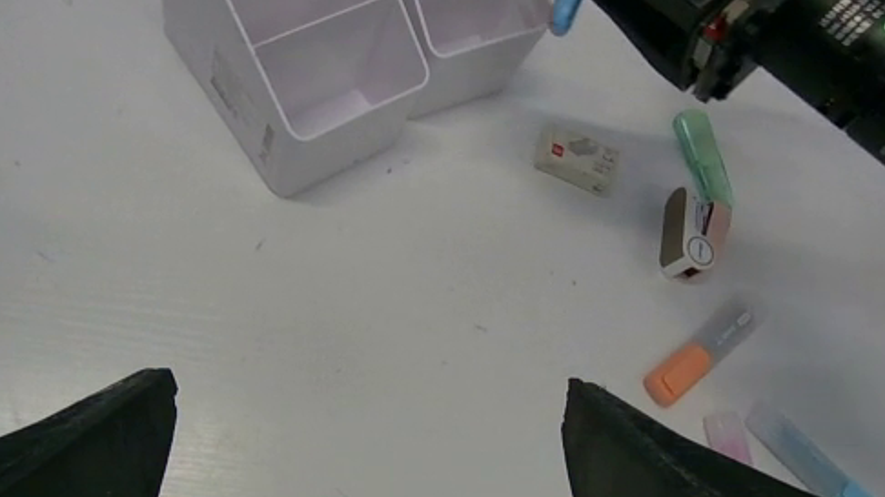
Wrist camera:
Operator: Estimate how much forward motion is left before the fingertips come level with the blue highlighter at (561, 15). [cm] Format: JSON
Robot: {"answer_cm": 26.0}
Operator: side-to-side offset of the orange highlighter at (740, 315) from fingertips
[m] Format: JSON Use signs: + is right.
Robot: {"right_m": 0.241}
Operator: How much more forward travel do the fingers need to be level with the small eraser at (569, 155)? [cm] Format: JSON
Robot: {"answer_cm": 30.8}
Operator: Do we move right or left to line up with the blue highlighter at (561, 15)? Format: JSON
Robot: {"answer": "right"}
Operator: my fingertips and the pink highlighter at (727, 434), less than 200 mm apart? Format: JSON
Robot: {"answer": false}
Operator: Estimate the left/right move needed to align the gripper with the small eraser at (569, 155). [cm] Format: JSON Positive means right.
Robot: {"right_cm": 12.2}
